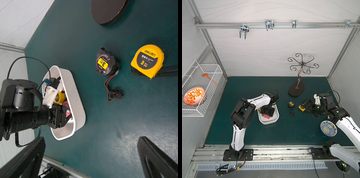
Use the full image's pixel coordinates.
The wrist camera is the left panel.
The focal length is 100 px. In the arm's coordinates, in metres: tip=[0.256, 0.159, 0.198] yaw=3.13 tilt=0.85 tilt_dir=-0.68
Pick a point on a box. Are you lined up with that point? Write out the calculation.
Box: pixel (75, 98)
Spot straight below the gripper: (143, 111)
Gap right in the image ≈ -0.207 m
Gap up in the image ≈ 0.017 m
Image right, in the arm's axes = (cos(yaw), sin(yaw)) = (cos(3.13), sin(3.13)) = (-1.000, 0.012)
Image up, in the arm's axes = (-sin(yaw), cos(yaw)) = (-0.012, -1.000)
Move = gap right · image right + gap up · image up = -0.207 · (-1.000, 0.012) + 0.017 · (-0.012, -1.000) = (0.207, -0.019) m
Target = tip + move = (0.256, 0.159) + (0.207, -0.019) = (0.463, 0.140) m
Distance to move = √(0.207² + (-0.019)²) = 0.208 m
Lined up (within 0.02 m)? 0.208 ≥ 0.02, so no
